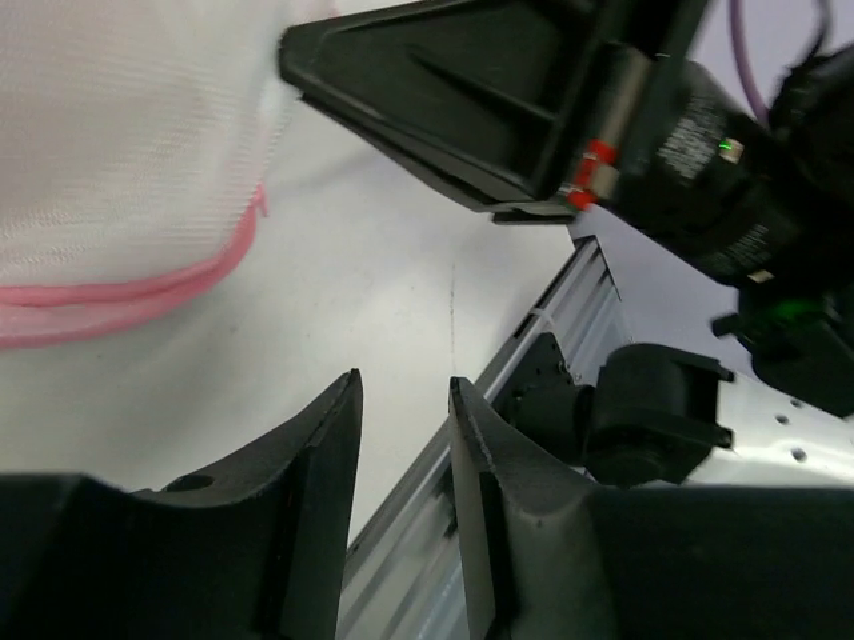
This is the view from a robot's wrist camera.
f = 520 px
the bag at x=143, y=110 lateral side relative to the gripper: left
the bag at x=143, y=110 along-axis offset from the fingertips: 2.4cm
